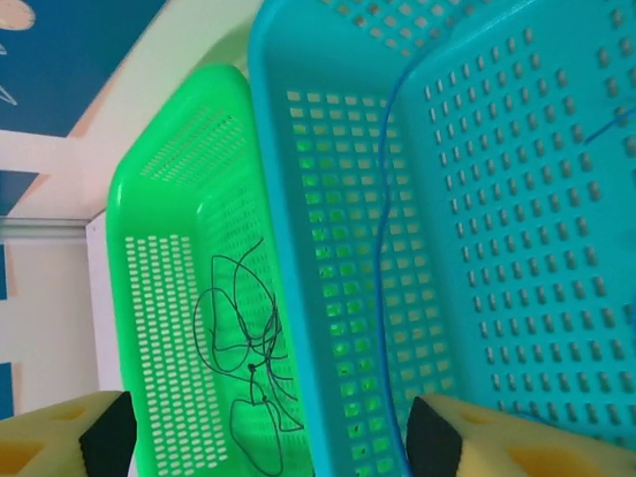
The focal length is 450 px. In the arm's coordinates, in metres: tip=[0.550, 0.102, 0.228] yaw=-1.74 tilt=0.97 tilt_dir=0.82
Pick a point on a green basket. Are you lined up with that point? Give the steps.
Green basket: at (187, 199)
Going straight down, the gripper lands at: (585, 322)
Gap right in the image ≈ -0.356 m
Gap up in the image ≈ 0.088 m
Image right, in the arm's axes = (cos(yaw), sin(yaw)) = (cos(-1.74), sin(-1.74)) = (-0.168, -0.986)
Image up, in the arm's axes = (-sin(yaw), cos(yaw)) = (0.986, -0.168)
Move = gap right × image right + gap up × image up = -0.356 × (-0.168, -0.986) + 0.088 × (0.986, -0.168) = (0.147, 0.336) m
New position = tip + move = (0.550, 0.102) + (0.147, 0.336) = (0.697, 0.438) m
Distance to move = √(0.147² + 0.336²) = 0.367 m
Lined up (within 0.02 m)? 0.367 ≥ 0.02, so no
